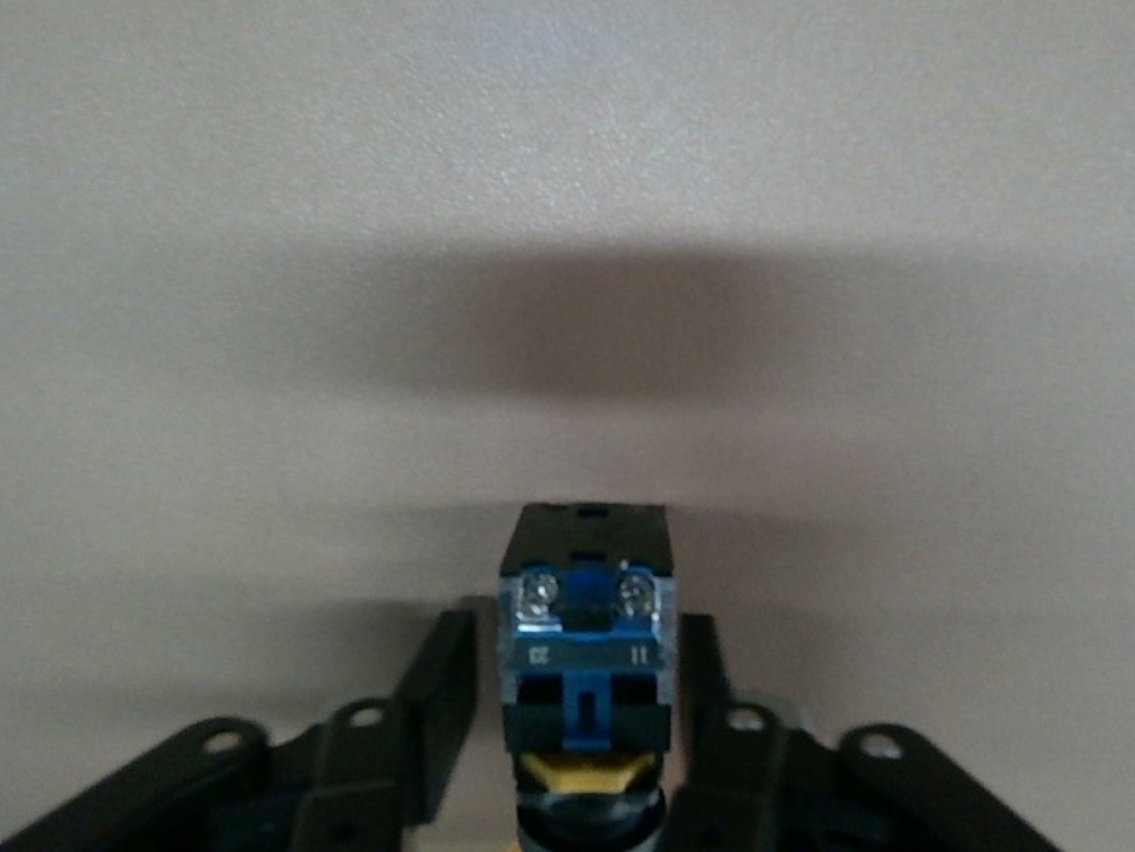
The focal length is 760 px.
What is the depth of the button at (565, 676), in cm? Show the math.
Physical size ≈ 2.9 cm
Endpoints: (500, 676), (675, 676)
Apparent size = 675 - 500 = 175 px
Depth = focal length * physical size / apparent size = 760 * 2.9 / 175 = 12.6 cm
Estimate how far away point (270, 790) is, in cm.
10.7
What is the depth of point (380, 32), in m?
0.138
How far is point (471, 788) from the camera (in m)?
0.167
